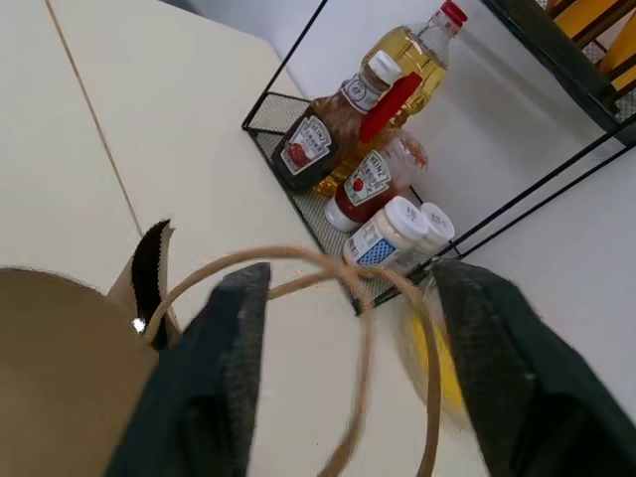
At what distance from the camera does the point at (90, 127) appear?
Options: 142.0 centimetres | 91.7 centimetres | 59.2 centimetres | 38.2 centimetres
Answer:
38.2 centimetres
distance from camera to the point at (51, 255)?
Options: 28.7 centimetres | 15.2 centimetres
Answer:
28.7 centimetres
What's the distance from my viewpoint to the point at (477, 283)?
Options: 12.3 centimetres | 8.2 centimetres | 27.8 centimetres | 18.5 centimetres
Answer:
8.2 centimetres
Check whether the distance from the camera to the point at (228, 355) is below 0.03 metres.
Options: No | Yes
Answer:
No
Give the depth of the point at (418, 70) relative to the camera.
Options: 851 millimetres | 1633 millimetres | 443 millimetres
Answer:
443 millimetres
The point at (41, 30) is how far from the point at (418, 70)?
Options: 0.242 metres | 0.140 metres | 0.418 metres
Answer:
0.418 metres
